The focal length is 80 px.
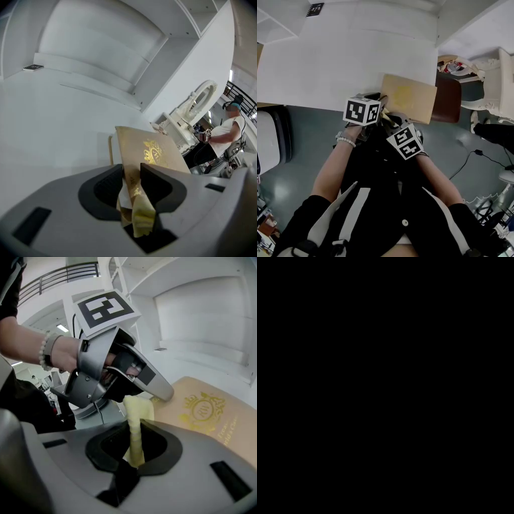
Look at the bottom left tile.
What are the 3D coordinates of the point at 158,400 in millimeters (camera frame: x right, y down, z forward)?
(55, 28, 129)

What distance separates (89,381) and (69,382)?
41mm

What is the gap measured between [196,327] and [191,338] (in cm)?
8.5

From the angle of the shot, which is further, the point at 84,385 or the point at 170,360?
the point at 170,360

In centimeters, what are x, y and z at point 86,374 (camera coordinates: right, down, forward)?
(-5.8, -1.4, 9.8)

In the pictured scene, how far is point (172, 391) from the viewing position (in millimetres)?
118

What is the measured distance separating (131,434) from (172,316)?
2.484 ft

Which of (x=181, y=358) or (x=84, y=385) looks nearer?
(x=84, y=385)

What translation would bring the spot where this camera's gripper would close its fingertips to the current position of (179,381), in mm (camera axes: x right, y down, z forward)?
(109, -57, 38)

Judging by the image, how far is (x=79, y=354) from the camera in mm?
80

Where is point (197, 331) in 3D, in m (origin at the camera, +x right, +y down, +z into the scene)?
(0.447, -0.364, 0.309)

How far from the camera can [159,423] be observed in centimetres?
6.8

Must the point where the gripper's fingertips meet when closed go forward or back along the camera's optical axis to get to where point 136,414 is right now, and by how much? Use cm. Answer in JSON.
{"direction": "back", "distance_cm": 3.4}

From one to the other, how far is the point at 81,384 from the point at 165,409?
13.3 centimetres

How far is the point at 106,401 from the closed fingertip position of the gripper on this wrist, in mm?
1293

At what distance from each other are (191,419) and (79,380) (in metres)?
0.165

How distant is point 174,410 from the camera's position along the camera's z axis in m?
0.101

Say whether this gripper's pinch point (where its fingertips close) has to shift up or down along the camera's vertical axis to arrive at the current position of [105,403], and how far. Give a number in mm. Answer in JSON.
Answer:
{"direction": "down", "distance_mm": 277}

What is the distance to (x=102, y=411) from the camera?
1210 millimetres

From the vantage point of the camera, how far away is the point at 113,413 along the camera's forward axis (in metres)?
1.112

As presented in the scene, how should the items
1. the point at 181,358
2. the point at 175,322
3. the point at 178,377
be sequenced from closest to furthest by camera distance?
the point at 178,377
the point at 181,358
the point at 175,322

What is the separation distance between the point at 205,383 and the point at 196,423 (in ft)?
0.340

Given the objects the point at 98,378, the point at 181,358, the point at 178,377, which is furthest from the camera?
the point at 181,358

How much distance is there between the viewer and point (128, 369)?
108mm

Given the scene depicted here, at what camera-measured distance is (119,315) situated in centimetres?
7.6

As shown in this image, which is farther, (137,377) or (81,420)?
(81,420)

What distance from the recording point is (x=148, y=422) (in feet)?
0.227
